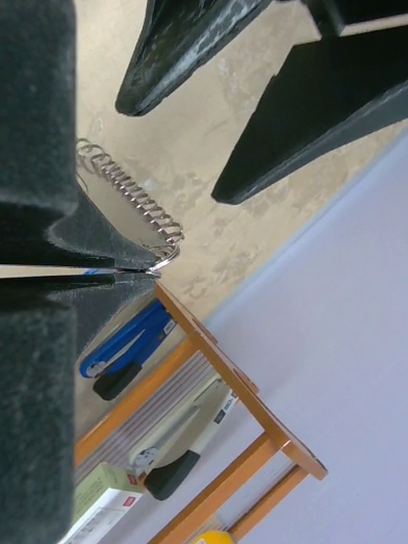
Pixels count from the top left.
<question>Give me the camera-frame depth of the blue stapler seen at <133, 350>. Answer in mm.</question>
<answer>539</answer>
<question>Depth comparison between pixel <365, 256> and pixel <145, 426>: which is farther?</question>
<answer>pixel <365, 256></answer>
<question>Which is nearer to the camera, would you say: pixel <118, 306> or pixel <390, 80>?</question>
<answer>pixel <118, 306></answer>
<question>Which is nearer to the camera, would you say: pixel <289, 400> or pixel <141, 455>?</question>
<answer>pixel <141, 455></answer>
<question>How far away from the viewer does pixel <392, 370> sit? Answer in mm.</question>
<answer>510</answer>
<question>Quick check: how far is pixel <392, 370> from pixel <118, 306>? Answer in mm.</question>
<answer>492</answer>
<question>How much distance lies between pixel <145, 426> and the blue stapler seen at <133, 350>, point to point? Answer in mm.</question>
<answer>106</answer>
